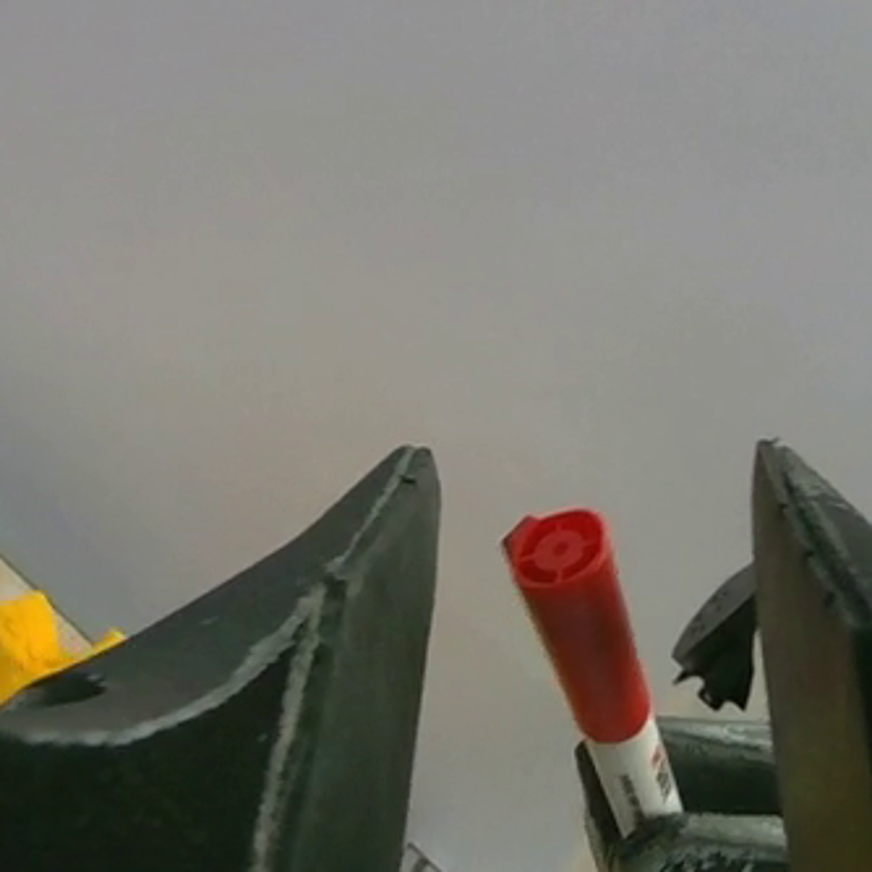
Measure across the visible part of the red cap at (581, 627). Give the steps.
True span ≈ 1.1 cm
Endpoints: (542, 637), (628, 616)
Span in pixels = sqrt((628 - 542)^2 + (637 - 616)^2) = 89 px
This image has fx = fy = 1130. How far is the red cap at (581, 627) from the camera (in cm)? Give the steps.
Depth = focal length * true span / span in pixels = 1130 * 1.1 / 89 = 14.0 cm
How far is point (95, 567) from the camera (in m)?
0.841
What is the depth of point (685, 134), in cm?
77.0
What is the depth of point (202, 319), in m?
0.818
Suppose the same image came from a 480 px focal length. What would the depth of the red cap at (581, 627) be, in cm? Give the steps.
Depth = focal length * true span / span in pixels = 480 * 1.1 / 89 = 5.9 cm
